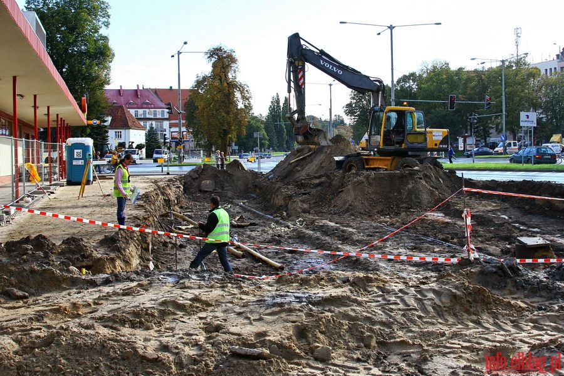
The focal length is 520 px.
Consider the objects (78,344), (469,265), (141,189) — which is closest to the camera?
(78,344)

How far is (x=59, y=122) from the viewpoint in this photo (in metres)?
34.9

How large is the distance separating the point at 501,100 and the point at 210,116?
4246 cm

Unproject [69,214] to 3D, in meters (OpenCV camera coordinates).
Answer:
(-5.06, 0.64, 12.34)

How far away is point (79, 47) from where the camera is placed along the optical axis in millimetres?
41594

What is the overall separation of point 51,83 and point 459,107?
64649 mm

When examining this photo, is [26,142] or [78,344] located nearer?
[78,344]

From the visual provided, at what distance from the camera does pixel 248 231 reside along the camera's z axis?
13.9 meters

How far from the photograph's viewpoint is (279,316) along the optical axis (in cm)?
549

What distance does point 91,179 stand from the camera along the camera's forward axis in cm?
2230

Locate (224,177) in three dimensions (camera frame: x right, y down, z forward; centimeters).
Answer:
(-286, -50, 2583)

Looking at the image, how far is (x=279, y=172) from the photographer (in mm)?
26062

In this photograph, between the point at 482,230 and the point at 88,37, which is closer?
the point at 482,230

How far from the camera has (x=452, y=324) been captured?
5766 mm

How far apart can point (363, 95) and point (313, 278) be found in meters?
16.9

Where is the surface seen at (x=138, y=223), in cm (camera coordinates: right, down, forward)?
(-323, 80, 1163)

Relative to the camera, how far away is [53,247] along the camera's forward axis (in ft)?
26.8

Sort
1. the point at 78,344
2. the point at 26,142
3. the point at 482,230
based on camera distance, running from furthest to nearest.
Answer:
the point at 26,142 → the point at 482,230 → the point at 78,344

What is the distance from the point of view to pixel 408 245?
10.8 m

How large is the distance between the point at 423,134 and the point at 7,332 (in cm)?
1660

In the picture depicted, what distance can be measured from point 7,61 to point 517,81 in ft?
225

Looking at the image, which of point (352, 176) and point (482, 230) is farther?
point (352, 176)

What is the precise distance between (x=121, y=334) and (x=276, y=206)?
529 inches
